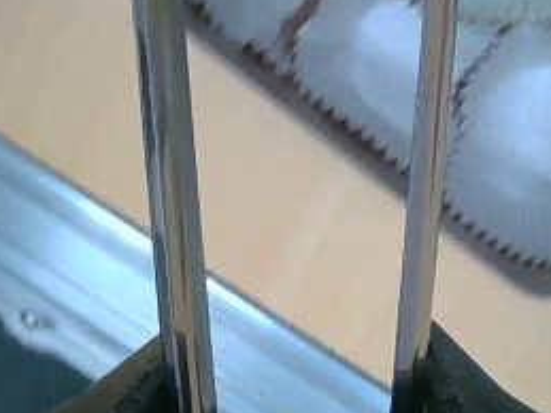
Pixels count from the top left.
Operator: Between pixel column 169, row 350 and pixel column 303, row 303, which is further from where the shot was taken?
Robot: pixel column 303, row 303
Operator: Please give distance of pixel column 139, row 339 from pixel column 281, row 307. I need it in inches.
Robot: 3.0
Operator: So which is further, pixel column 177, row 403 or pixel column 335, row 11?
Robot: pixel column 335, row 11
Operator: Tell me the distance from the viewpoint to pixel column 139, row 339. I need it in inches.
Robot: 15.7
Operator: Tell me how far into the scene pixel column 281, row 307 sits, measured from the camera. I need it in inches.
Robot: 14.4
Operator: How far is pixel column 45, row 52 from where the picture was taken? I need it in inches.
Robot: 14.3
